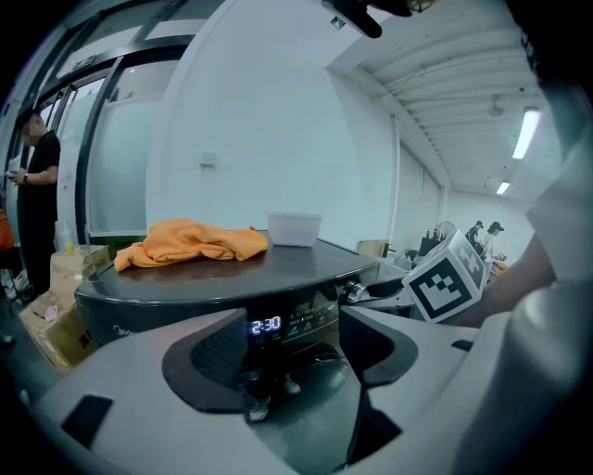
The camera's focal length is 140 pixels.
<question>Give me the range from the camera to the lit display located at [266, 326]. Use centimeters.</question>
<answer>~17.2 cm</answer>
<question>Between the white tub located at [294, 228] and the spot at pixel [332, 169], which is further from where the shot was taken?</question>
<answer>the spot at pixel [332, 169]</answer>
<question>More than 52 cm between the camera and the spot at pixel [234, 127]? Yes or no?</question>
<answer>yes</answer>
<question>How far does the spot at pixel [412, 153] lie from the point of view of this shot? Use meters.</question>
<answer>~2.007 m</answer>
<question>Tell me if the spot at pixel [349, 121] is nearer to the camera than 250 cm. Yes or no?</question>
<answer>yes</answer>
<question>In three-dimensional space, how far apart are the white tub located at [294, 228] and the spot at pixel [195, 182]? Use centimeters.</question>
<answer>~72.4 cm</answer>
